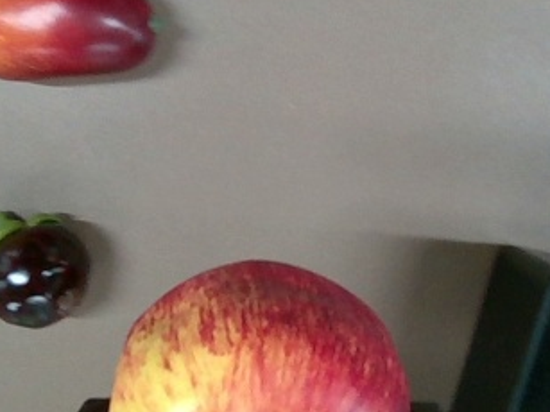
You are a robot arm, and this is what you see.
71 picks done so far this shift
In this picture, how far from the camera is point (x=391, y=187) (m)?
0.429 m.

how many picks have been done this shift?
71 picks

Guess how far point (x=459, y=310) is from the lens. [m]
0.444 m.

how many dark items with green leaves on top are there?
one

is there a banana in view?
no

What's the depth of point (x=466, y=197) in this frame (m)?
0.430 m.

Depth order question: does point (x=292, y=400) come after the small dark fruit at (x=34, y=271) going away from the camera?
No.

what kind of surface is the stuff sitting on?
plain greyish-beige surface

